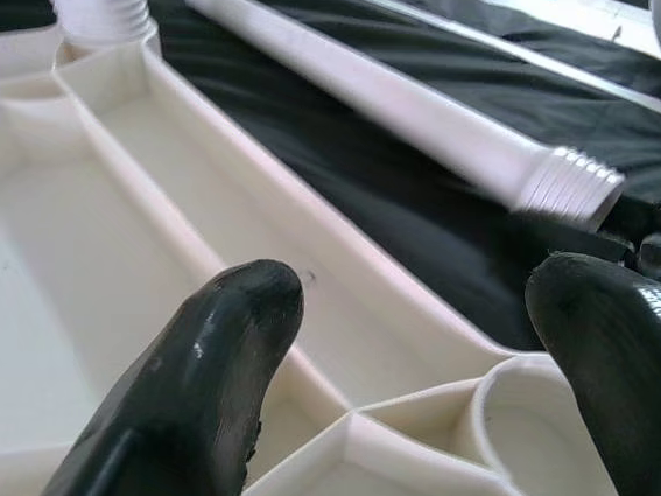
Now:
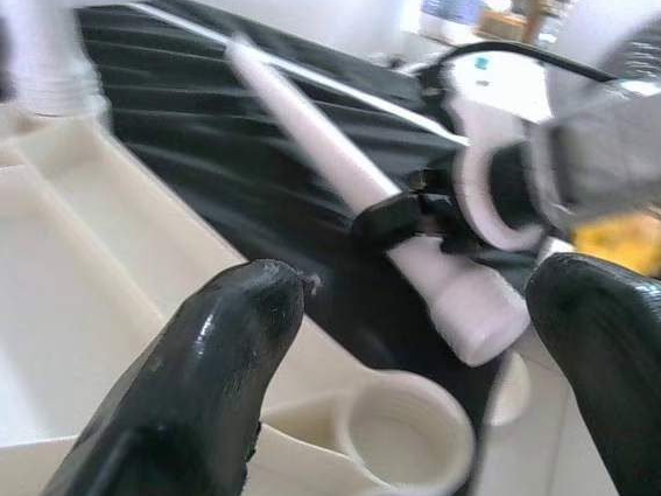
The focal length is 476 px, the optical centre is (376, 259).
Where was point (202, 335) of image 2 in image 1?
on the gripper
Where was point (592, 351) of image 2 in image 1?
on the gripper
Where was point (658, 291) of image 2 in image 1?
on the gripper
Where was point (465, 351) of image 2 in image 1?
hidden
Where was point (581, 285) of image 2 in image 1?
on the gripper
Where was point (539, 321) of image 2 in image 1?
on the gripper
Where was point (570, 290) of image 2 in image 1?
on the gripper
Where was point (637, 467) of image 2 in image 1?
on the gripper
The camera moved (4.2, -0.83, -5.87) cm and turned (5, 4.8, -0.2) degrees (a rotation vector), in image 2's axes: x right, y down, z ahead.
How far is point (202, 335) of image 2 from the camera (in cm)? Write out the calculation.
In image 1: it moves with the camera, so can't triangulate
Depth ~ 6.5 cm
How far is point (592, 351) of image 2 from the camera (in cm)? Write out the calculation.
In image 1: it moves with the camera, so can't triangulate
Depth ~ 7.9 cm
